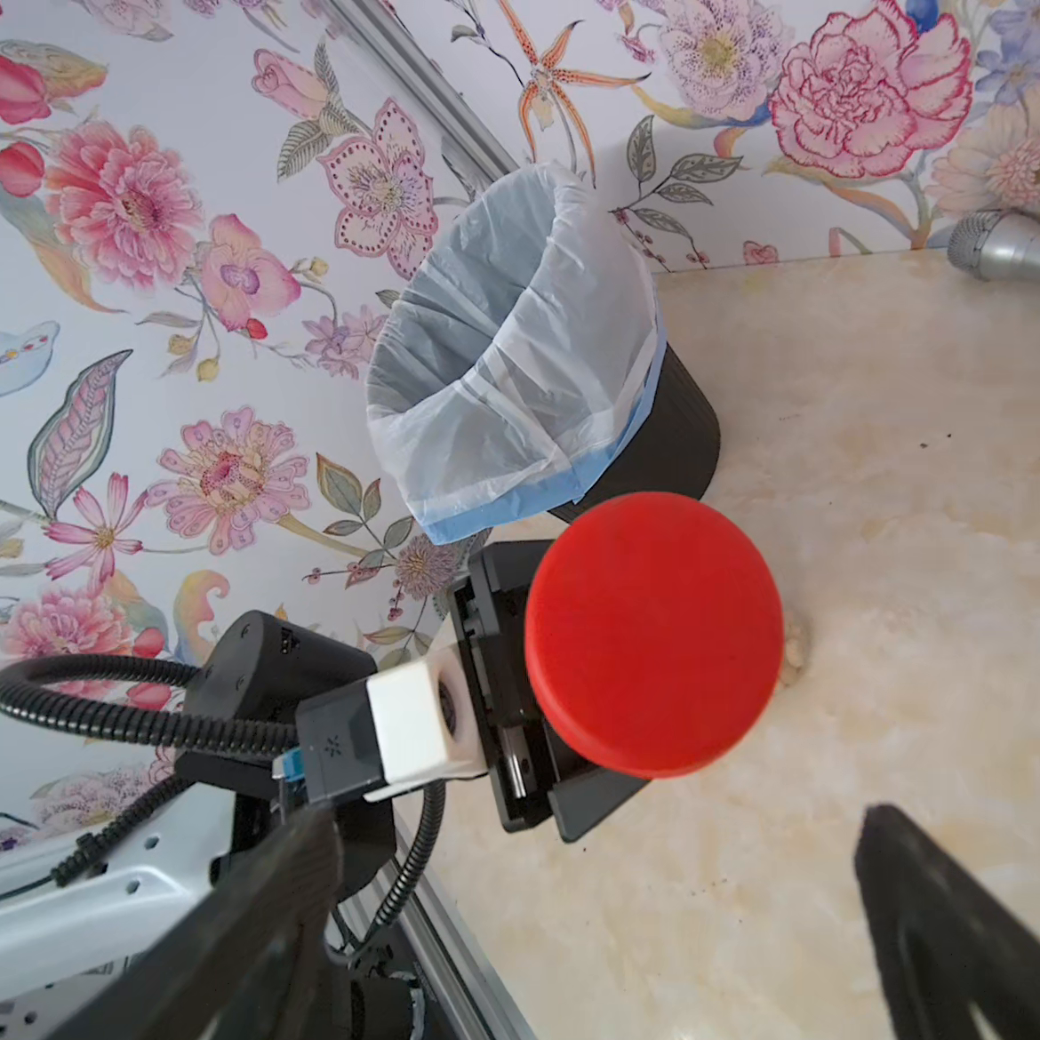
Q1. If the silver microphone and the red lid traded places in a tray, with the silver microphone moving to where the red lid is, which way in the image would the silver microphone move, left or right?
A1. left

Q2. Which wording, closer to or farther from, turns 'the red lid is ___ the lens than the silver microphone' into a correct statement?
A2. closer to

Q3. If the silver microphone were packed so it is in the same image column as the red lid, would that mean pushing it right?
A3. no

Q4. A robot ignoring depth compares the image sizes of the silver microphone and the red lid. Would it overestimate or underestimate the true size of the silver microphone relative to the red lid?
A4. underestimate

